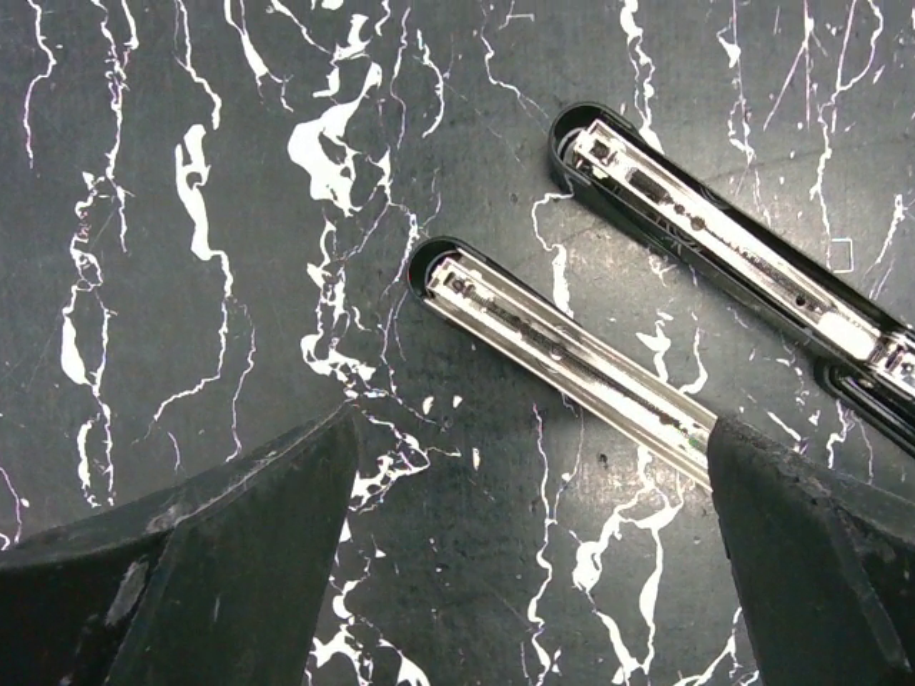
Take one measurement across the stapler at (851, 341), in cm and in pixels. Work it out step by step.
Actual size: about 3.6 cm
Endpoints: (822, 382), (877, 306)
Apparent size = sqrt((877 - 822)^2 + (382 - 306)^2) = 94 px
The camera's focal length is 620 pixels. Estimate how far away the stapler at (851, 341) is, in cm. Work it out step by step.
Depth = focal length * actual size / apparent size = 620 * 3.6 / 94 = 23.7 cm
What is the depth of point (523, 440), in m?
0.248
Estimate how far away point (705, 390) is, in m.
0.246
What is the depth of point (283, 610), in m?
0.107
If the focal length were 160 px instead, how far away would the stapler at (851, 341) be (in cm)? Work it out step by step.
Depth = focal length * actual size / apparent size = 160 * 3.6 / 94 = 6.1 cm
